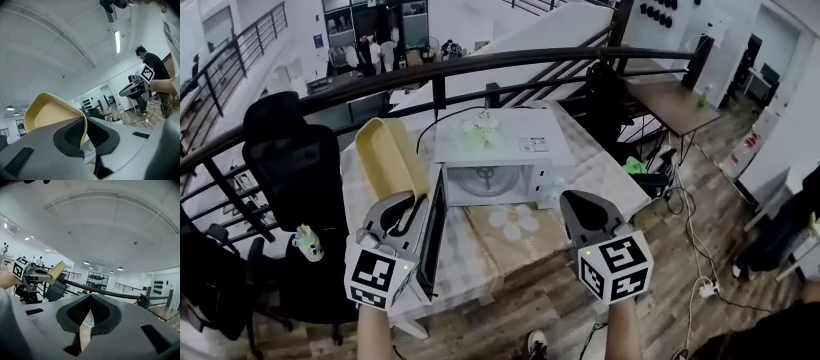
closest between the point at (x=94, y=67) and the point at (x=86, y=42): the point at (x=86, y=42)
sensor-to-point at (x=107, y=63) distance: 3.4 meters
the point at (x=92, y=110) depth value: 1.1 meters
depth of the point at (x=96, y=41): 2.0 meters
closer: the point at (x=89, y=80) or the point at (x=59, y=70): the point at (x=59, y=70)
3D distance between the point at (x=92, y=110) and the point at (x=96, y=41): 2.8 meters
